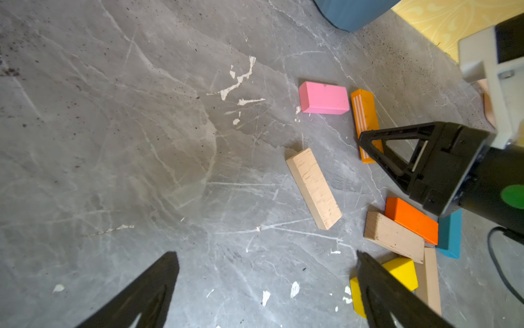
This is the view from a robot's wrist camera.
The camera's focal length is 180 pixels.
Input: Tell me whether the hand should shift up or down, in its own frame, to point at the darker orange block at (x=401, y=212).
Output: down
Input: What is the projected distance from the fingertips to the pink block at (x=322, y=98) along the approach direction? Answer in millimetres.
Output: 148
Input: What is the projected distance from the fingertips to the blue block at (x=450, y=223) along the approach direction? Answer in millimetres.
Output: 133
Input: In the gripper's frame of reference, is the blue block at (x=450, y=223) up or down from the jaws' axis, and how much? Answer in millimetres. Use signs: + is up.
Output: -110
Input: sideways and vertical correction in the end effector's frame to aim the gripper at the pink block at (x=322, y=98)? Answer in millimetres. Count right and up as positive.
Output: +66, +52
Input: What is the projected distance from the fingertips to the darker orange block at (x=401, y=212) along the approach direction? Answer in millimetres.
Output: 109
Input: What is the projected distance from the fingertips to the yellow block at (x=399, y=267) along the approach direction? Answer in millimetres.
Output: 71
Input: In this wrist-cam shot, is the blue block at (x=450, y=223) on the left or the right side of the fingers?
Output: right
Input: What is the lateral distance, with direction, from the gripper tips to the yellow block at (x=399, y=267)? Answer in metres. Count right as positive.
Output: +0.155
